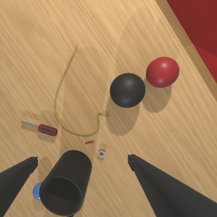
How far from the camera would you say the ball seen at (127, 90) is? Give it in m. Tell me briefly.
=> It's roughly 0.281 m from the lens.
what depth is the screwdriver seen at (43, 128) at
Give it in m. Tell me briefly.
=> Its depth is about 0.348 m.
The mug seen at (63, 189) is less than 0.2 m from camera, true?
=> no
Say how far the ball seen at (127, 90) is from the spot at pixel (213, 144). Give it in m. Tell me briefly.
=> About 0.226 m apart.
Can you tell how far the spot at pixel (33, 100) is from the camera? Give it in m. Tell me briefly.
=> Its depth is about 0.358 m.
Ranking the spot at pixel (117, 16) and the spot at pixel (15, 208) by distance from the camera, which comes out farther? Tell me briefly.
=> The spot at pixel (15, 208) is the more distant one.
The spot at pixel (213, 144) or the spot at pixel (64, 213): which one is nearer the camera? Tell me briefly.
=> Pretty sure it's the spot at pixel (64, 213).
